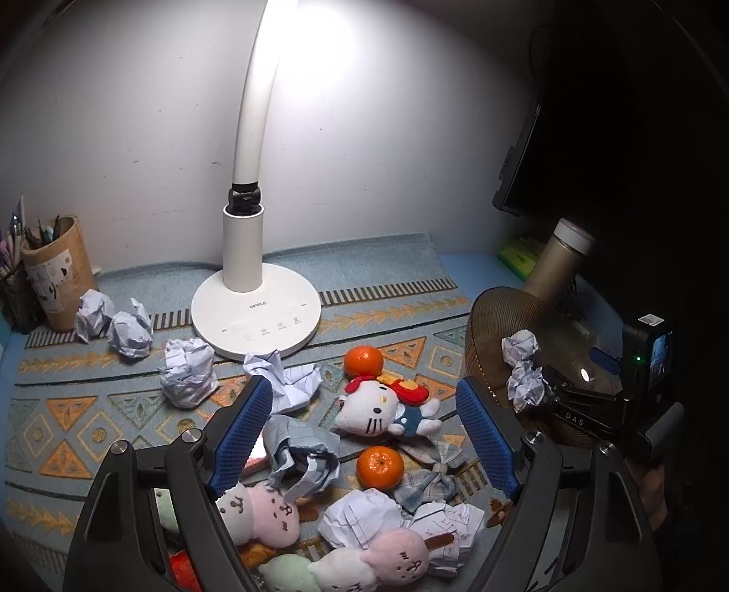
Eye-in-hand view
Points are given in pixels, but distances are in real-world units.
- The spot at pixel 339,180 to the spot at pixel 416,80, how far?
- 18.9 centimetres
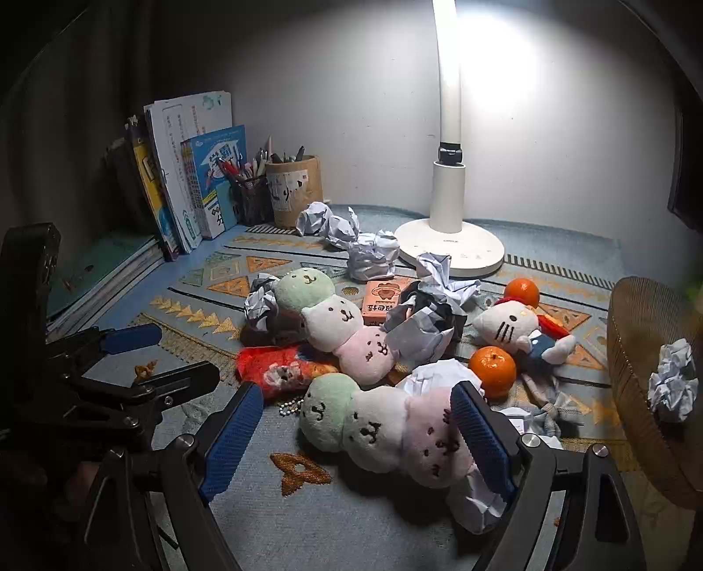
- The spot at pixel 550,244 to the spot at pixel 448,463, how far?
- 41.4 centimetres
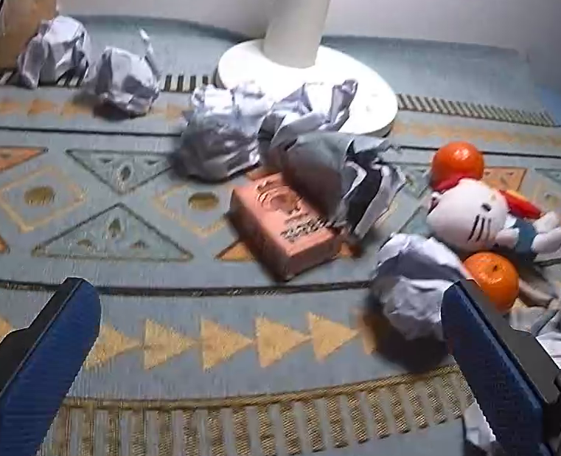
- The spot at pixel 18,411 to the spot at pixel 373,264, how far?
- 21.6 centimetres
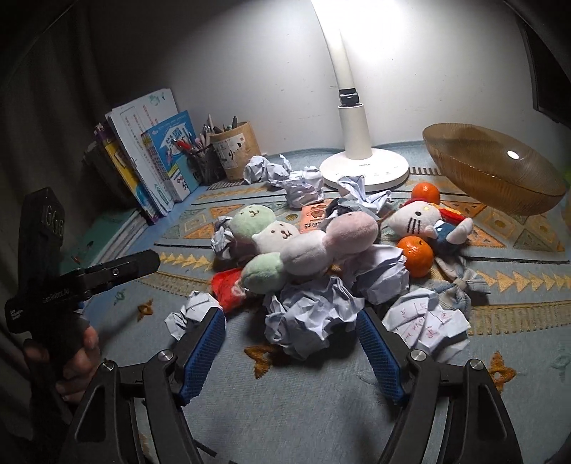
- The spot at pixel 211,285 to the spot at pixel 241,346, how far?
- 9.9 centimetres
